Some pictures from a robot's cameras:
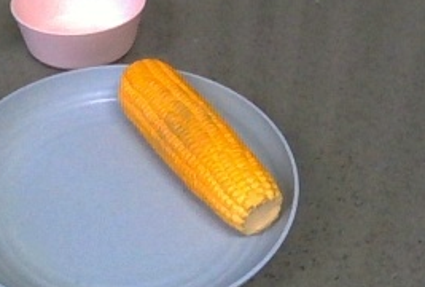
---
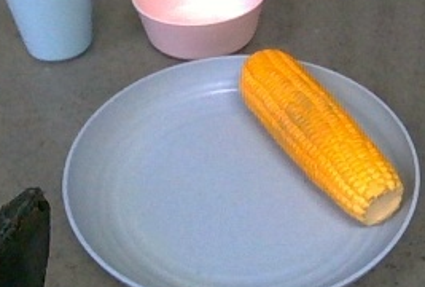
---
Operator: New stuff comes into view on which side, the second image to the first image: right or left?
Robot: right
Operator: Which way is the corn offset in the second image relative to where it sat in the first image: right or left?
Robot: right
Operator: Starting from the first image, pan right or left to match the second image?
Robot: left
